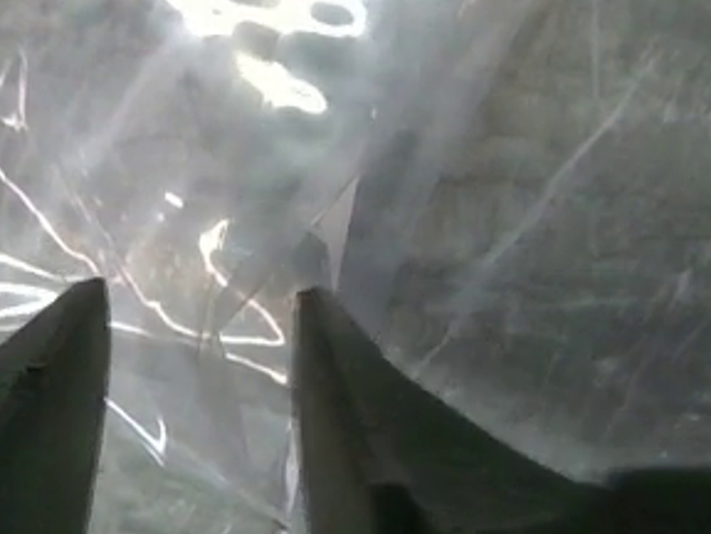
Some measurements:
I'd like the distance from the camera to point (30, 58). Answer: About 17.9 cm from the camera.
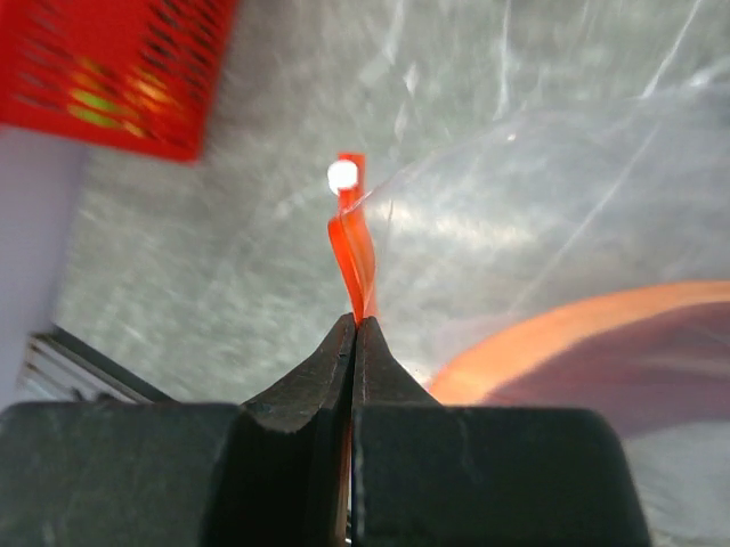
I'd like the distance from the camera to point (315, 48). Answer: About 48.6 cm from the camera.
